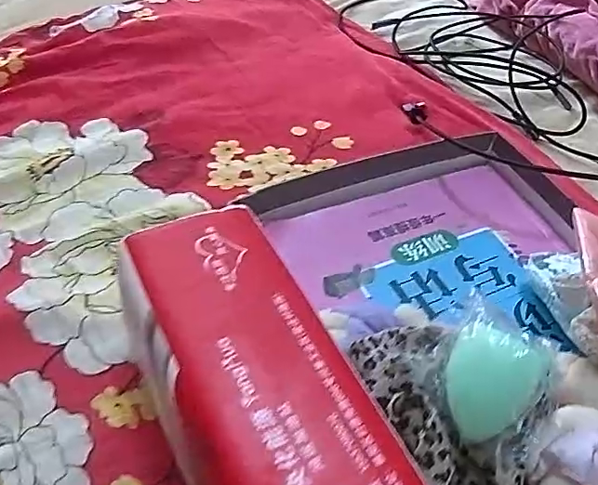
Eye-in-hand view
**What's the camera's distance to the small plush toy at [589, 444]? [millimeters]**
213

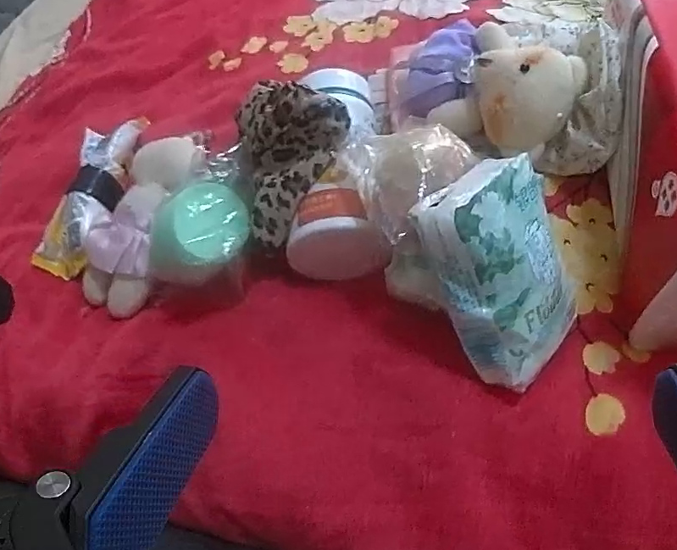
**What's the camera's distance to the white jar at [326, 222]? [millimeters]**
224

